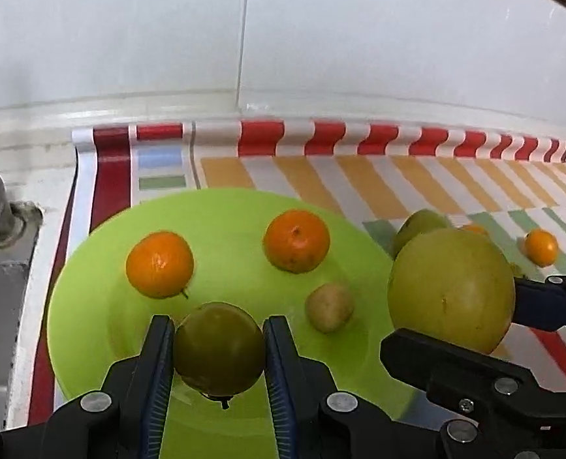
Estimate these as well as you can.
Q1. depth of the point at (52, 349)
Report lengths in mm.
A1. The distance from the camera to the point at (52, 349) is 174mm.

Q2. depth of the small dark green fruit seen at (219, 346)
Report lengths in mm.
A2. The distance from the camera to the small dark green fruit seen at (219, 346) is 104mm.

Q3. depth of the point at (491, 142)
Report lengths in mm.
A3. The distance from the camera to the point at (491, 142) is 480mm.

Q4. depth of the point at (491, 283)
Report lengths in mm.
A4. The distance from the camera to the point at (491, 283) is 118mm.

Q5. depth of the lime green plate seen at (86, 304)
Report lengths in mm.
A5. The distance from the camera to the lime green plate seen at (86, 304) is 205mm.

